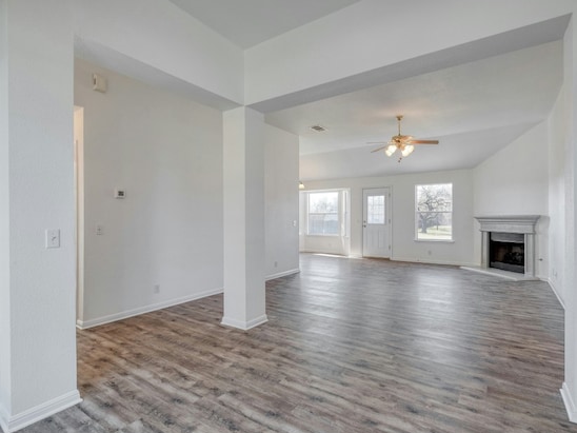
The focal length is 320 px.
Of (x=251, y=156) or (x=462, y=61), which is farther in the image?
(x=251, y=156)

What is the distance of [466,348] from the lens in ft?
9.85

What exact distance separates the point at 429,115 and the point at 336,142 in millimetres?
2290

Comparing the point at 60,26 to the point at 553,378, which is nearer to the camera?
the point at 60,26

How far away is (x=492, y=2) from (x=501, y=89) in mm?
2456

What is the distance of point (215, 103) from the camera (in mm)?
3407

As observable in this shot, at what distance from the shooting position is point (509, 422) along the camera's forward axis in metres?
1.92

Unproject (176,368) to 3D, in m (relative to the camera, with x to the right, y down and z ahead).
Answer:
(-0.92, 1.25, 2.62)

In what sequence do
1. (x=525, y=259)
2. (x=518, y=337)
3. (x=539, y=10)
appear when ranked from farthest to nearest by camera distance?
(x=525, y=259)
(x=518, y=337)
(x=539, y=10)

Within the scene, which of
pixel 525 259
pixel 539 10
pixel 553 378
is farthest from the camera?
pixel 525 259

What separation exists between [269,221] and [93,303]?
3247 mm

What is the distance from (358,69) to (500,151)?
5.73 metres

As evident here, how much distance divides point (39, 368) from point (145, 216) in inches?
93.0

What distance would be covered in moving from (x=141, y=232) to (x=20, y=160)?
7.45 feet

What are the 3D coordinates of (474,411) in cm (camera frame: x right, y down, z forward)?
(119, 124, 204)

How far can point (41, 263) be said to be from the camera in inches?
76.9

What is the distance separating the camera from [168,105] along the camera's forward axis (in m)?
4.37

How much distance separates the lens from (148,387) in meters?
2.33

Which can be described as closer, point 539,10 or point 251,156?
point 539,10

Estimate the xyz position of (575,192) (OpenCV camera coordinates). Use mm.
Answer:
(1734, -147, 1934)

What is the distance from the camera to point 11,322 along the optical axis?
184 centimetres

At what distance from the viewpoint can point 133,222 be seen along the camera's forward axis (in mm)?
3958

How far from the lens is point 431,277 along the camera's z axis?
644cm
